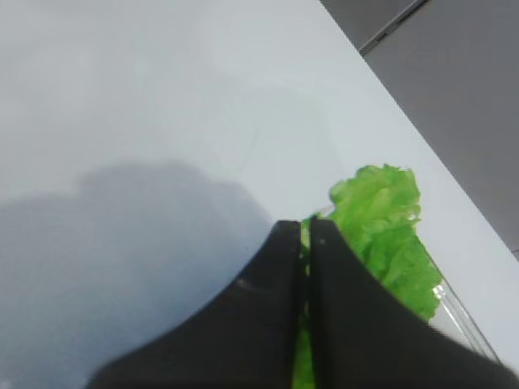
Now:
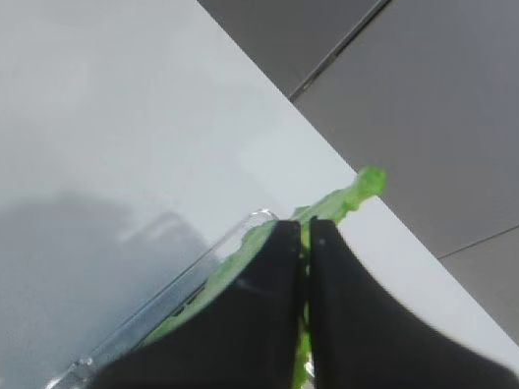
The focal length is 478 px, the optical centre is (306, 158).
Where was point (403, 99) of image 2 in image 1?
[467, 81]
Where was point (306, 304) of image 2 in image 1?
on the gripper
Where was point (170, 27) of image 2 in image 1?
out of view
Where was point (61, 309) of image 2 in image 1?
[97, 294]
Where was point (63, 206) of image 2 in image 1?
[106, 160]
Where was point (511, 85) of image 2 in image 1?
out of view
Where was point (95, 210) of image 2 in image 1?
[145, 169]
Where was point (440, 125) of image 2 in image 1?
[507, 114]
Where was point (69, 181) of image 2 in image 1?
[115, 129]
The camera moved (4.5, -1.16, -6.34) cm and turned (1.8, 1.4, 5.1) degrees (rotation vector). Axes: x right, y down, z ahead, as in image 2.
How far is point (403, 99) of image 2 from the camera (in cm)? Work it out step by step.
Same point in image 1: (467, 81)
Lens distortion: small
With the camera's turn undone = (467, 81) rotated by (-1.8, -1.4, -5.1) degrees = (447, 84)
Disparity in x = 447 - 403 = 44 px
Pixels from centre = 447 - 306 = 141 px
Depth = (focal length · move right - pixels from centre · move ahead) / disparity = (478 · 4.5 - 141 · (-6.34)) / 44 = (2151 - (-893.94)) / 44 = 3044.94 / 44 = 69.2 cm
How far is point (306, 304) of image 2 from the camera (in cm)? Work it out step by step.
Same point in image 1: it moves with the camera, so can't triangulate
Depth by eye ≈ 11.4 cm
